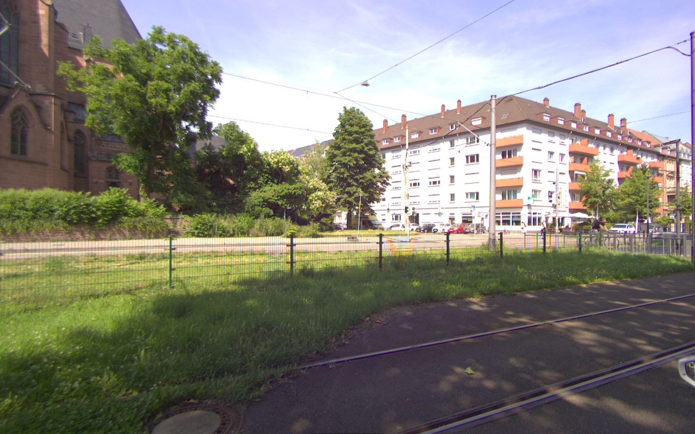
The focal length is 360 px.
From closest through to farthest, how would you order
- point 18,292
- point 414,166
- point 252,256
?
point 18,292 → point 252,256 → point 414,166

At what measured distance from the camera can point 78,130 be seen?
3863cm

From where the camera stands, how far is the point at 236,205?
118 ft

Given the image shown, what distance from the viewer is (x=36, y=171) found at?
29.7 metres

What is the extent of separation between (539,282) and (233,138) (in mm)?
33648

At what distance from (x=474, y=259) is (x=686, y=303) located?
5.95 meters

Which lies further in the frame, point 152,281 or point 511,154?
point 511,154

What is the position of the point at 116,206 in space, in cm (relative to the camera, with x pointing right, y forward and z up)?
(-1642, 2500, 91)

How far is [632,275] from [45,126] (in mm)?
40311

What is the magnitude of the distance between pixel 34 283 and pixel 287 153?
87.6 ft

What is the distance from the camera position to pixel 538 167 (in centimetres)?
5247

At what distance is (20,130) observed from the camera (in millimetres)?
28719

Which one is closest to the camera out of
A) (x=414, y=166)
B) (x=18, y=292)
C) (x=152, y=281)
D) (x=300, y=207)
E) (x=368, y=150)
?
(x=18, y=292)

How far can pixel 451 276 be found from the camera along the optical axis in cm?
874

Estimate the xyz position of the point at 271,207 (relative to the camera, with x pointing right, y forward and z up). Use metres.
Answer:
(-7.98, 36.17, 1.21)

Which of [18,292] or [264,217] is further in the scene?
[264,217]

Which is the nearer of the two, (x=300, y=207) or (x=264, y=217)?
(x=264, y=217)

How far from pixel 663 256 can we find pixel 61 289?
1843cm

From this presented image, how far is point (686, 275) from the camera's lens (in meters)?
9.68

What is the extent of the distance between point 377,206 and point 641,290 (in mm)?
63018

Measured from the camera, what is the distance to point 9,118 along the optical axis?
27.8 meters

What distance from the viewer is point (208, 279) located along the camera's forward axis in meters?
7.86

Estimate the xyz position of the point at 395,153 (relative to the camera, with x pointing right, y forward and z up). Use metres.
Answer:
(8.91, 70.68, 12.57)
